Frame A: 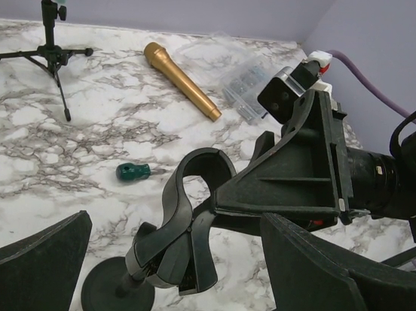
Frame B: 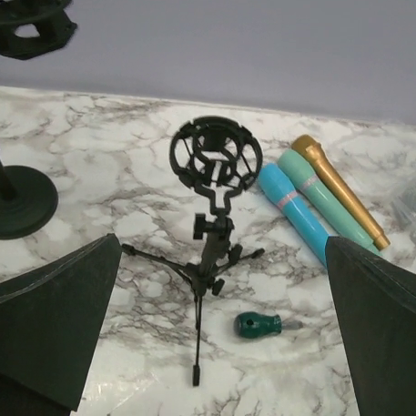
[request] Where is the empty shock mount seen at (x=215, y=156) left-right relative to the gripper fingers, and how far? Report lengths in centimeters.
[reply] 1.9 cm to the left
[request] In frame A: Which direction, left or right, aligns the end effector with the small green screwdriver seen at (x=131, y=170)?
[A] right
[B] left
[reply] B
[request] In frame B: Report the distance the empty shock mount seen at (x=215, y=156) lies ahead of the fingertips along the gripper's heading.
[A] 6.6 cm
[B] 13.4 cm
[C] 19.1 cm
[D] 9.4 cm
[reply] C
